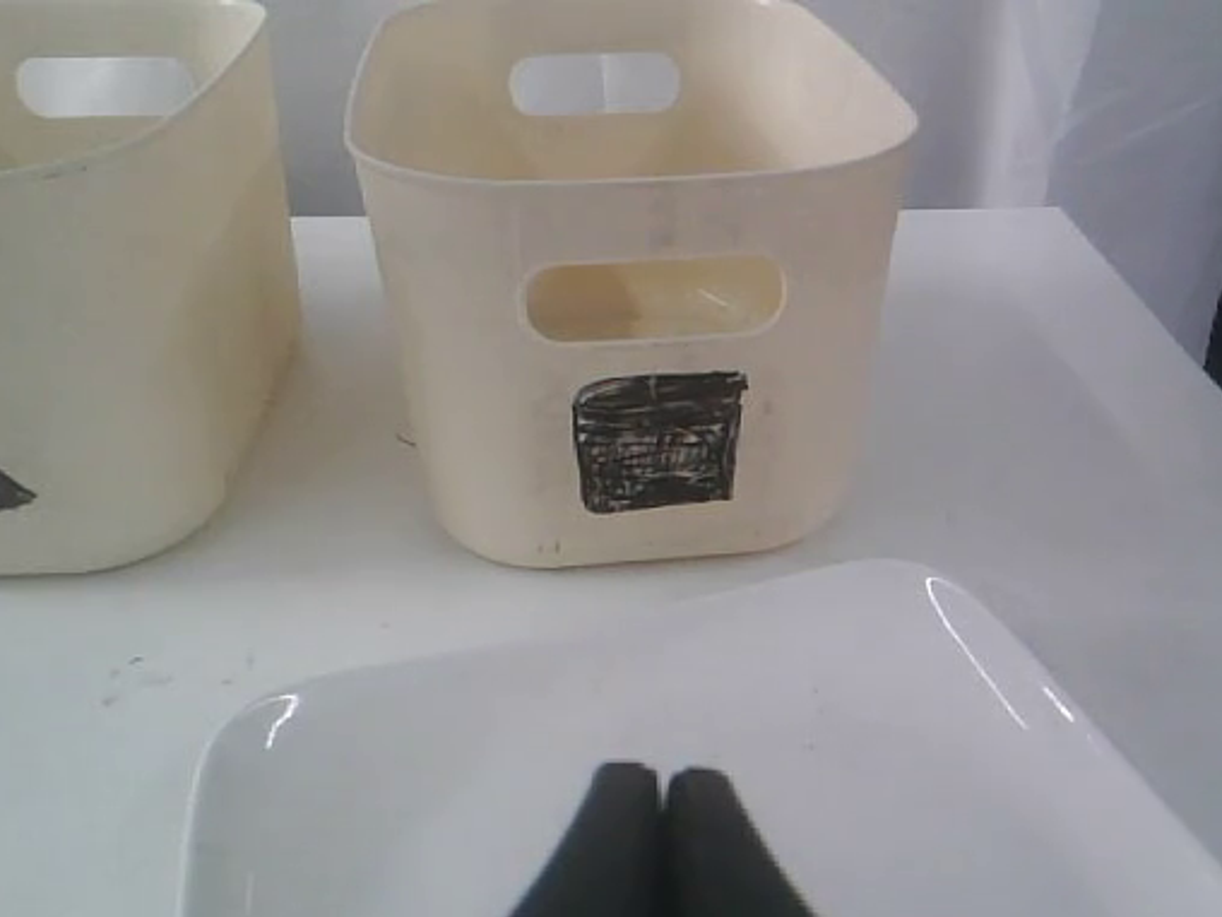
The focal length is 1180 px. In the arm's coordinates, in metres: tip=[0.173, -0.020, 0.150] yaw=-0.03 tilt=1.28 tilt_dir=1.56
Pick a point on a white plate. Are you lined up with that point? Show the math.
White plate: at (857, 699)
Going straight down, the gripper lands: below the picture
Error right in the picture ≈ 0.054 m
Error up in the picture ≈ 0.188 m
Picture right, in the arm's axes = (cos(yaw), sin(yaw)) = (cos(-0.03), sin(-0.03)) = (1.000, -0.030)
Picture up, in the arm's axes = (-sin(yaw), cos(yaw)) = (0.030, 1.000)
Move = error right × picture right + error up × picture up = 0.054 × (1.000, -0.030) + 0.188 × (0.030, 1.000) = (0.060, 0.186) m
Goal = tip + move = (0.173, -0.020) + (0.060, 0.186) = (0.233, 0.166) m
Distance to move = √(0.060² + 0.186²) = 0.195 m
Lined up (within 0.02 m)? 0.195 ≥ 0.02, so no
